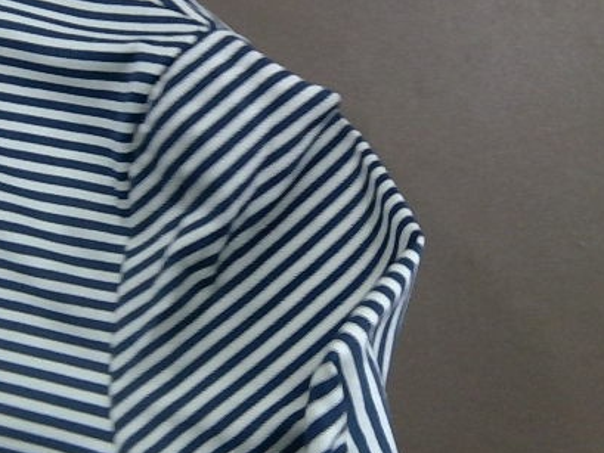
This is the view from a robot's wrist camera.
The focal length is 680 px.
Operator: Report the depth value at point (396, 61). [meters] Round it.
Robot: 0.23 meters
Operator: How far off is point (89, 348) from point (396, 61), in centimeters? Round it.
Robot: 13 centimeters
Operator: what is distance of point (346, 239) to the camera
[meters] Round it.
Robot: 0.20 meters
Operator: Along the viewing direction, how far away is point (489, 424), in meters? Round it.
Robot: 0.21 meters
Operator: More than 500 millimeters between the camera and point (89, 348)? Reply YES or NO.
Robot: NO
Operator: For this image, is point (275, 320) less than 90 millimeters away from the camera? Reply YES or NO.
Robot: NO
